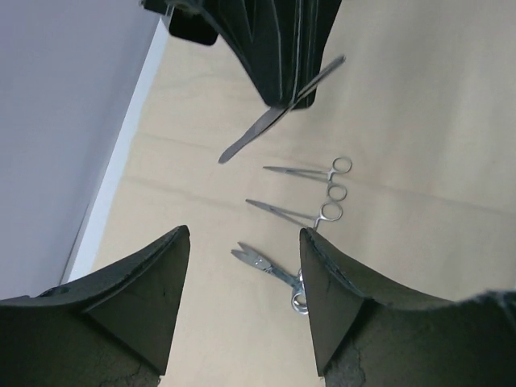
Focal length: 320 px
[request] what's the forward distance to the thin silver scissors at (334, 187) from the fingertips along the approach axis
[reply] I'd say 18.6 centimetres.
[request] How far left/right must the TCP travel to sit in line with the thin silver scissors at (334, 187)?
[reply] 10.2 centimetres right or so.
